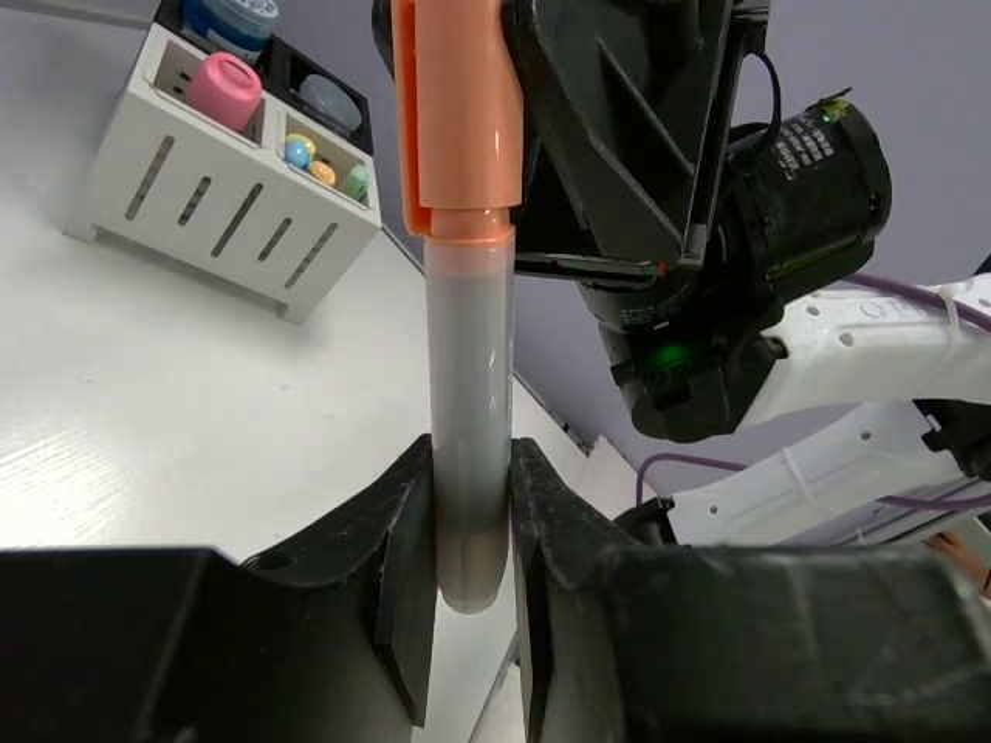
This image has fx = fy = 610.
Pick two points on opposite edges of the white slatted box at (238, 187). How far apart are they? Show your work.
Real size ≈ 14.8 cm
Edges: (203, 270), (276, 99)
Apparent size = √((276 − 203)² + (270 − 99)²) = 186 px
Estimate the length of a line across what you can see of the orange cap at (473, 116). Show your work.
Real size ≈ 2.1 cm
Edges: (400, 121), (522, 114)
Apparent size = √((522 − 400)² + (121 − 114)²) = 122 px
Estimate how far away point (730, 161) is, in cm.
22.9
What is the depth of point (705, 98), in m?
0.16
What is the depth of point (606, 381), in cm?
79.8
